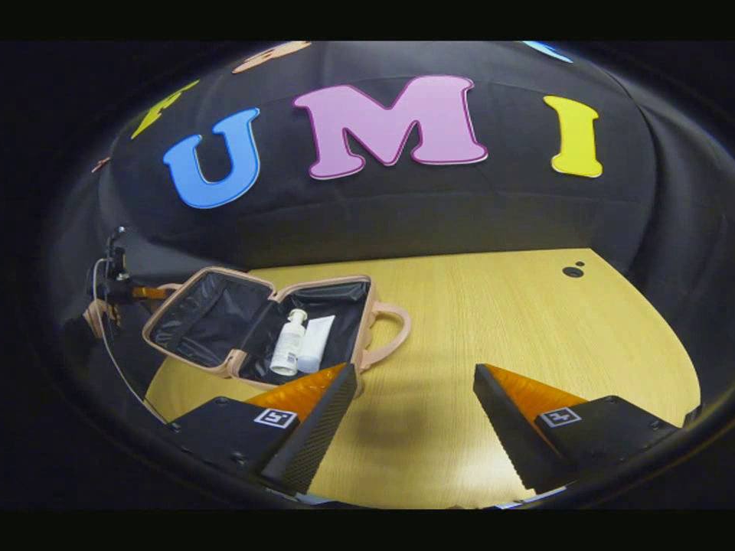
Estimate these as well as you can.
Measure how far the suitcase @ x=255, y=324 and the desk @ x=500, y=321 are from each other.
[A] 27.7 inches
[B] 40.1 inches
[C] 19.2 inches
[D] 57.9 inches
[C]
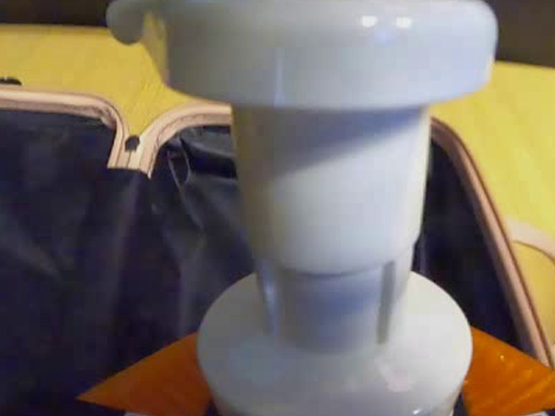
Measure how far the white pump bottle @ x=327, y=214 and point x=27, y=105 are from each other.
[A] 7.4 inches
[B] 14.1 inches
[B]
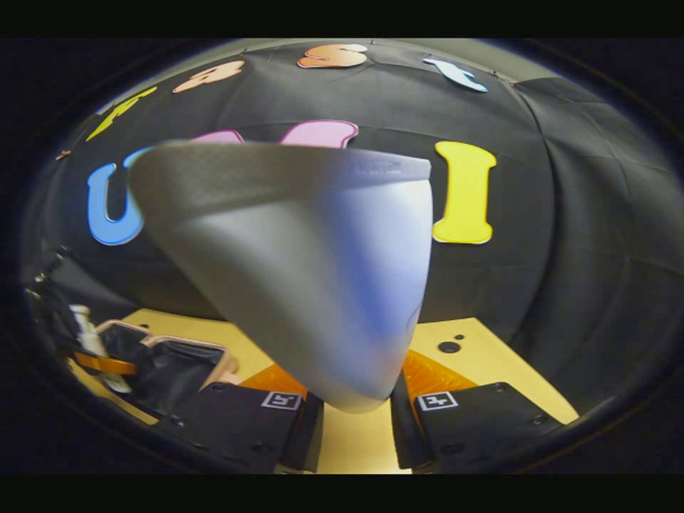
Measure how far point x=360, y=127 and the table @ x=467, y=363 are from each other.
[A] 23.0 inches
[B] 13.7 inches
[A]
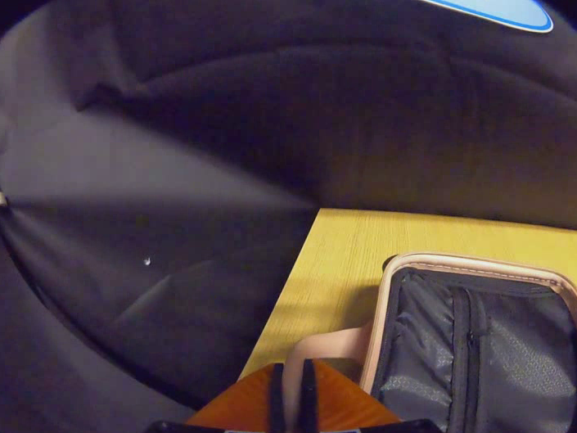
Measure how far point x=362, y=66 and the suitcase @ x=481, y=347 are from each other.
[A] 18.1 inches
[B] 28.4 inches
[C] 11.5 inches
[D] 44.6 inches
[C]
